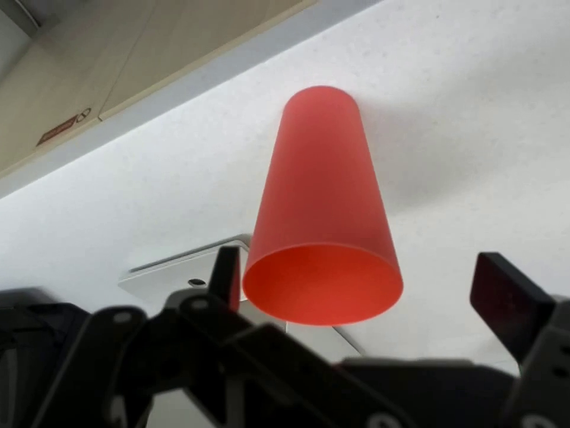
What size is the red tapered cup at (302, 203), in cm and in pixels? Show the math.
Actual size ≈ 14.1 cm
Endpoints: (282, 119), (332, 324)
Apparent size = √((332 − 282)² + (324 − 119)²) = 211 px
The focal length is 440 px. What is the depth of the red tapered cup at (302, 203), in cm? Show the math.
Distance from the camera = focal length × actual size ÷ apparent size = 440 × 14.1 ÷ 211 = 29.4 cm
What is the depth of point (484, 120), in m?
0.33
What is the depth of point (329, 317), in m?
0.27
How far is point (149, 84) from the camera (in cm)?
43.7
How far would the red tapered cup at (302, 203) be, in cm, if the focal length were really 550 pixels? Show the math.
Distance from the camera = focal length × actual size ÷ apparent size = 550 × 14.1 ÷ 211 = 36.8 cm
